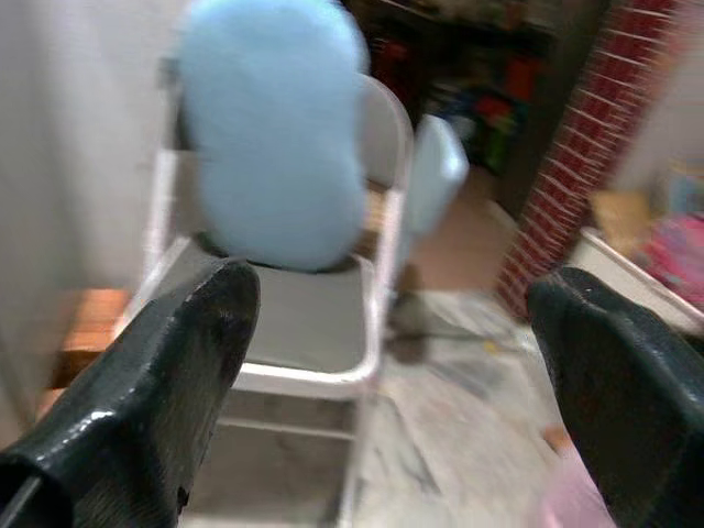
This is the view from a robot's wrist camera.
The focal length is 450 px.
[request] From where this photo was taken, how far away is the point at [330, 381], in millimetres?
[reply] 640 millimetres or so.
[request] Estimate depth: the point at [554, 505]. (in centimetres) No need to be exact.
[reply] It's 82 centimetres away.
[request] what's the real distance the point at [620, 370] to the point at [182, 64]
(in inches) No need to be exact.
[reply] The distance is about 32 inches.
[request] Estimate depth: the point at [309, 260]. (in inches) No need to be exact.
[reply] It's 33 inches away.
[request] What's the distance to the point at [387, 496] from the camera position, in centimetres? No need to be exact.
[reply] About 91 centimetres from the camera.
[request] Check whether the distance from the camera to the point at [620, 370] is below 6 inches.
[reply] yes
